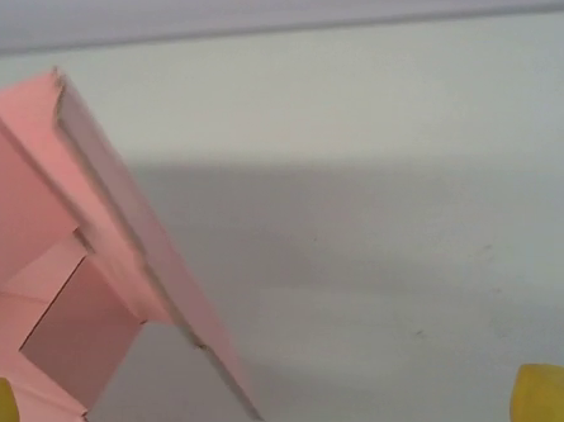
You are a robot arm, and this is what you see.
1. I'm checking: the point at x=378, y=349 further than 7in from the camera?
yes
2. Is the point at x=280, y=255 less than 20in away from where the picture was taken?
yes
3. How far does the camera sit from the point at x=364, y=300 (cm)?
roughly 31.1cm
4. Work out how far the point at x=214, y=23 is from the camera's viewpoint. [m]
roughly 0.552m
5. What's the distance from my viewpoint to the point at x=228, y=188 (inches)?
roughly 15.5in
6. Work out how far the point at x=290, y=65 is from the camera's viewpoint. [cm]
roughly 48.6cm
